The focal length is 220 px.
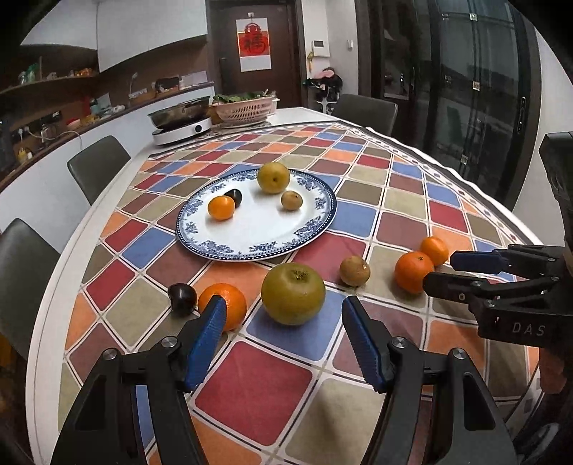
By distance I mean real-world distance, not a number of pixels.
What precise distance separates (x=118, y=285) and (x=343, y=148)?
20.67 inches

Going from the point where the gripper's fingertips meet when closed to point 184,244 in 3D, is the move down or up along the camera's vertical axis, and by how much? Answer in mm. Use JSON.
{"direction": "up", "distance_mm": 34}

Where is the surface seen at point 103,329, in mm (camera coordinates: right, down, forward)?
(-195, 93, 164)

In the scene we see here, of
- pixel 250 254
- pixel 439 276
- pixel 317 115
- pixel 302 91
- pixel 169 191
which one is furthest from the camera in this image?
pixel 302 91

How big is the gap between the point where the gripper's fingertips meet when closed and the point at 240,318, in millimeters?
53

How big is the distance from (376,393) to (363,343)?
0.081 meters

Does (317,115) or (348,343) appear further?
(317,115)

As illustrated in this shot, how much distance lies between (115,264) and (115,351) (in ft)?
0.794

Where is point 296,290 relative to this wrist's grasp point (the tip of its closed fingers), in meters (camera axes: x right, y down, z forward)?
(0.009, -0.002, 0.019)

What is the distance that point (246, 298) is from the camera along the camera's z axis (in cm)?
19.6

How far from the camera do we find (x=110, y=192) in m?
0.441

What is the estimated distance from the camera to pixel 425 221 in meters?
0.262

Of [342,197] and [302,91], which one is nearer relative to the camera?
[342,197]

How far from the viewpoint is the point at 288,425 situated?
0.111 m

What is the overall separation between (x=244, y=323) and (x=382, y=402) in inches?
5.06

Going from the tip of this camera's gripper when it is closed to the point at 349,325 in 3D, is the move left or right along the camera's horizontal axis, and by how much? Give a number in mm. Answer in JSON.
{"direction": "right", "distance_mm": 35}

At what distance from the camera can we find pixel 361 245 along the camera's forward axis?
0.773 feet

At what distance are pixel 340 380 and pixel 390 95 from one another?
2.402 meters

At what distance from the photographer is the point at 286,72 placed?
188.7 centimetres

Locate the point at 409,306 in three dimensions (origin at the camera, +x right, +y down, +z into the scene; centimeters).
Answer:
(11.5, 5.8, 17.2)

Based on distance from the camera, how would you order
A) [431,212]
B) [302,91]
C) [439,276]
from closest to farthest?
1. [439,276]
2. [431,212]
3. [302,91]

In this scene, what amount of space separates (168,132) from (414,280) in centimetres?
82.5

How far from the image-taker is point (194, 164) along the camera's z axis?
480mm

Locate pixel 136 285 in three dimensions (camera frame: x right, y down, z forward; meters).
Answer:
(-0.171, 0.049, 0.210)

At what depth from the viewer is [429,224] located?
25.6cm

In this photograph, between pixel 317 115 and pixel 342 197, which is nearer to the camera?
pixel 342 197

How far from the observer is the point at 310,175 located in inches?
13.37
